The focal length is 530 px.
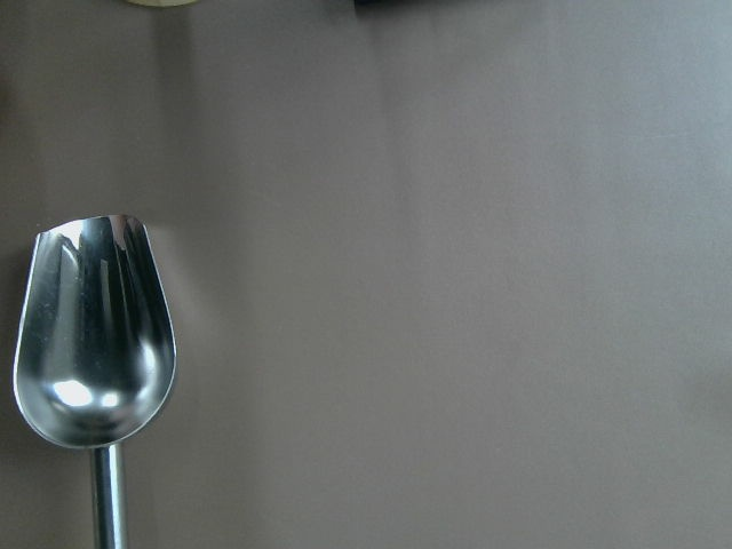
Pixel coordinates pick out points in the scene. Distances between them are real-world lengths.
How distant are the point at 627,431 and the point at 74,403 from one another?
0.360 m

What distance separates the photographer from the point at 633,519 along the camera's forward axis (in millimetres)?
366

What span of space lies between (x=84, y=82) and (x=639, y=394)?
437 millimetres

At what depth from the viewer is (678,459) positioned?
0.368 metres

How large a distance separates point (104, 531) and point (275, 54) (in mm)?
317

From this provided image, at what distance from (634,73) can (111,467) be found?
428 mm

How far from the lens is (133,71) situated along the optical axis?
35.8cm

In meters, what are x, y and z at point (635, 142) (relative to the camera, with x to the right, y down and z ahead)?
(0.188, -0.092, 0.372)

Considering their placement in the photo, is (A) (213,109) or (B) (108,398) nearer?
(B) (108,398)

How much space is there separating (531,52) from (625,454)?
11.35 inches

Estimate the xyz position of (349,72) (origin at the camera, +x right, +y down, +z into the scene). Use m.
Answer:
(-0.012, -0.138, 0.365)

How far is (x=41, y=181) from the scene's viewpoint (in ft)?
1.164

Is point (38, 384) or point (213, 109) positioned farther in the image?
point (213, 109)

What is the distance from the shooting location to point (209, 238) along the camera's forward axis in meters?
0.359

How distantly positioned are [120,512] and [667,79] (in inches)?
17.97

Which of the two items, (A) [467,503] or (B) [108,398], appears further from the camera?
(A) [467,503]

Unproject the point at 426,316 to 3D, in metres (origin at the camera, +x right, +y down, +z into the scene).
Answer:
(0.040, 0.030, 0.363)

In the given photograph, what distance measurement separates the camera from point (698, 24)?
0.375 m

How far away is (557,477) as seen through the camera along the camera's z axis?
0.365 meters

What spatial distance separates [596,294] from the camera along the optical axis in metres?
0.368

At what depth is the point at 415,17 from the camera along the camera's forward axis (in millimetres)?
367
